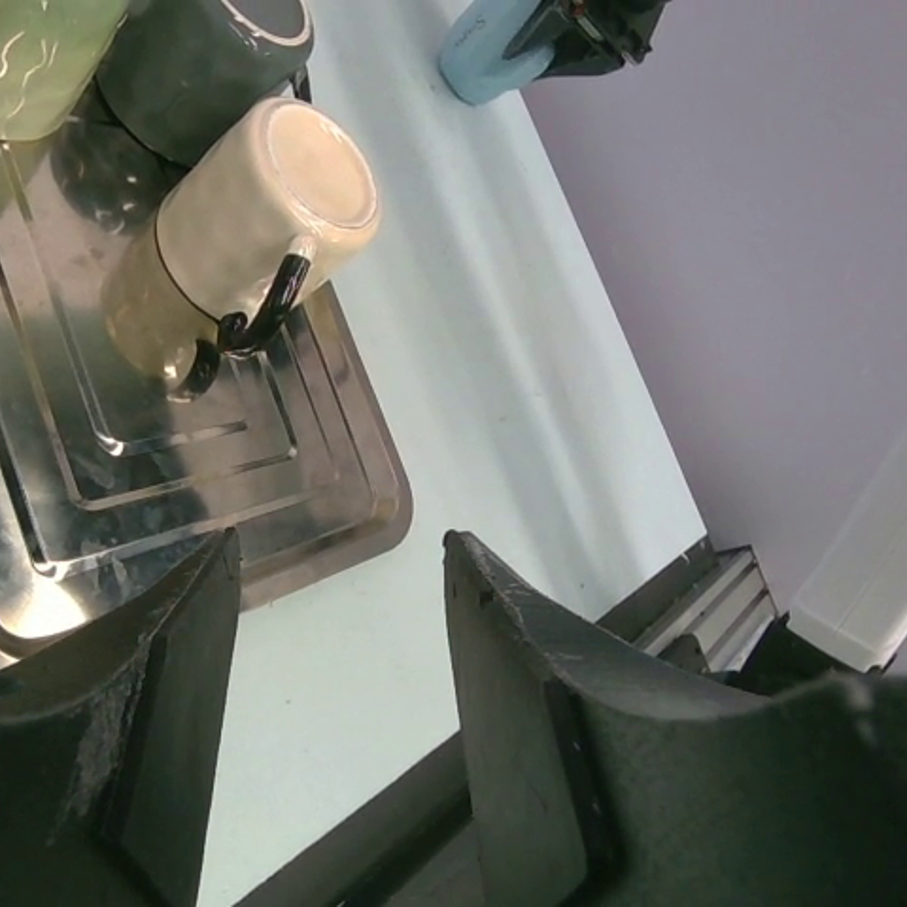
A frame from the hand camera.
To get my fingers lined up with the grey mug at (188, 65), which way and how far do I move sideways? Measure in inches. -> Left: 3.0 in.
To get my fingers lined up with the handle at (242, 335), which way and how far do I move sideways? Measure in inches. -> Left: 1.9 in.
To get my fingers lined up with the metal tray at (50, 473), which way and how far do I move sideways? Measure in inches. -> Left: 4.8 in.
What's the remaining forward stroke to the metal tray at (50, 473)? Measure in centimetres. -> 10.9 cm.
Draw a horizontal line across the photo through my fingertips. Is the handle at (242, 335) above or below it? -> Above.
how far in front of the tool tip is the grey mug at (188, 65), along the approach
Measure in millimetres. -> 296 mm.
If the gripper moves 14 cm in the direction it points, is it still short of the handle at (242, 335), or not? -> Yes.
